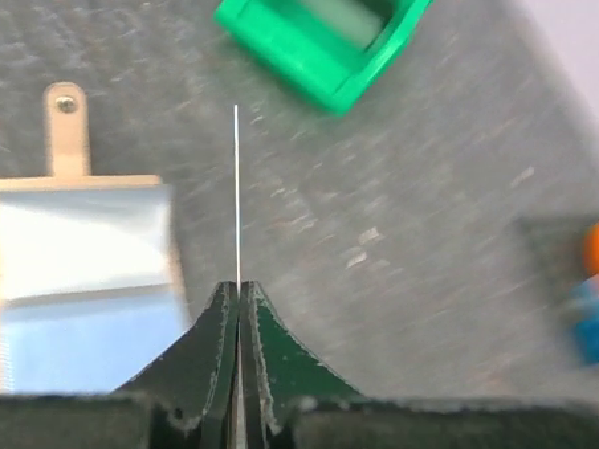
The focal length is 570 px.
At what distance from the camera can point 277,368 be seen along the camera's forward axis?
87mm

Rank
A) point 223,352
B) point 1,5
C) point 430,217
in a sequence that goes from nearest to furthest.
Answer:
point 223,352, point 1,5, point 430,217

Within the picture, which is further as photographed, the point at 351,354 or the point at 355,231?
the point at 355,231

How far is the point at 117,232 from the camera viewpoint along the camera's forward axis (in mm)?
299

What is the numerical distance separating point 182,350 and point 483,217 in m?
0.425

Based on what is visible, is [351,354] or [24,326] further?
[351,354]

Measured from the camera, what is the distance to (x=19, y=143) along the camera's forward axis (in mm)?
322

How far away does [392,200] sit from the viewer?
445 millimetres

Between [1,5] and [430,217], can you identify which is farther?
[430,217]

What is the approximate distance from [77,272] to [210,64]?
0.651 ft

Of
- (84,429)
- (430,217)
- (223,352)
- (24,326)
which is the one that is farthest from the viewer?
(430,217)

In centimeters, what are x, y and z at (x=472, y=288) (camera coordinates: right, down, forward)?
(12.8, 4.8, 44.3)

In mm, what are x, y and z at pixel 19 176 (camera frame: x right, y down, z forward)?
(-160, -27, 312)

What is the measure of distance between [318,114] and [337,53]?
0.071 meters

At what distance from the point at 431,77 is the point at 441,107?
3.4 centimetres

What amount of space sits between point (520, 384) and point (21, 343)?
33.3 centimetres

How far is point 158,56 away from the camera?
1.317 feet

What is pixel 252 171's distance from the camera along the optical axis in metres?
0.394

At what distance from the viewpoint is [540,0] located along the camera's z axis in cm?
67.8

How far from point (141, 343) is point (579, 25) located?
1.933 feet

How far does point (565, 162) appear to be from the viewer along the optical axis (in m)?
0.580

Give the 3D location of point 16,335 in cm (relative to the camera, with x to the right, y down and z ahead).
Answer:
(-13.9, 5.5, 26.9)

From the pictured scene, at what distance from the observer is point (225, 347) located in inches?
3.79
